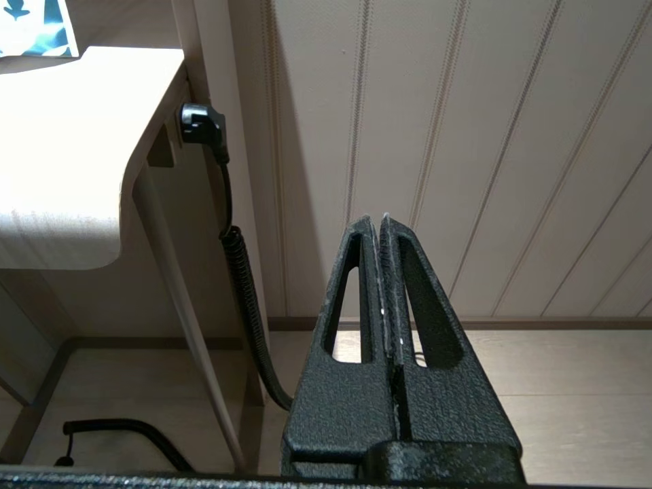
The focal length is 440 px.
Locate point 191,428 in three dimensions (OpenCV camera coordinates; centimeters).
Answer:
(-31.4, 42.8, 102.4)

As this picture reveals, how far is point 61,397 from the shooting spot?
1074 mm

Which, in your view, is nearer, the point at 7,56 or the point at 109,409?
the point at 7,56

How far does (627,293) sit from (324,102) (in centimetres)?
90.2

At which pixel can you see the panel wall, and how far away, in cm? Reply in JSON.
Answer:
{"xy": [514, 135], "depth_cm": 69.8}

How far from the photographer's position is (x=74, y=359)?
3.750 ft

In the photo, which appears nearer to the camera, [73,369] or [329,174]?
[329,174]

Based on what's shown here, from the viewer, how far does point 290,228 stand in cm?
86.4

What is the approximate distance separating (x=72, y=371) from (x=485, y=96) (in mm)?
1140

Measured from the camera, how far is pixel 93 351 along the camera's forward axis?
1158 mm

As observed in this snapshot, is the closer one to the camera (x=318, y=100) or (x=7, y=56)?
(x=7, y=56)

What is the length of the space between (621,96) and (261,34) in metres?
0.544

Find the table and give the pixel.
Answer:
(11, 170)

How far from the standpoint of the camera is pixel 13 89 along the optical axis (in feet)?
1.056

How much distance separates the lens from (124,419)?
1024mm

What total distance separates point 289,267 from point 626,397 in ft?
2.737

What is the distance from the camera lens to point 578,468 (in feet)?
2.937

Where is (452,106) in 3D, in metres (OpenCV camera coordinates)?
(0.194, -0.210, 0.659)

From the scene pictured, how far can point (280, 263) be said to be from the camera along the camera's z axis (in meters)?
0.952
